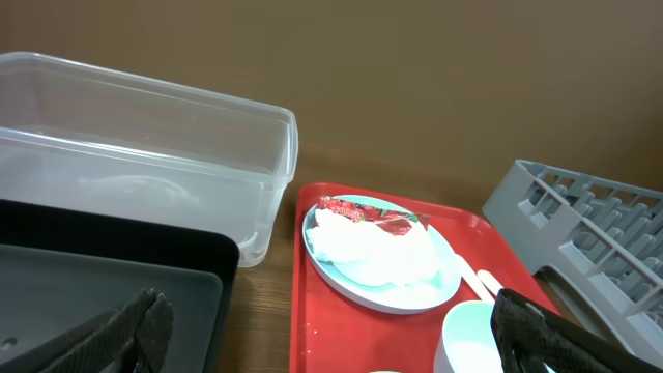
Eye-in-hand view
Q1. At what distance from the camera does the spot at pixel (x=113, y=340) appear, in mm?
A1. 72 millimeters

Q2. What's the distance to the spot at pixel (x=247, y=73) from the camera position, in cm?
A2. 56 centimeters

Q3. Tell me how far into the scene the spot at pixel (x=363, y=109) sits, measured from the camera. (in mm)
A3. 602 millimeters

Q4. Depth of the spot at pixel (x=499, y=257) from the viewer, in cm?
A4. 46 centimeters

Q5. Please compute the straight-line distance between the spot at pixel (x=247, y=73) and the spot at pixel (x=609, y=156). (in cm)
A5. 75 centimeters

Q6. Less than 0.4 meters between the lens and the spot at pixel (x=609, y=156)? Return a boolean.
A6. false

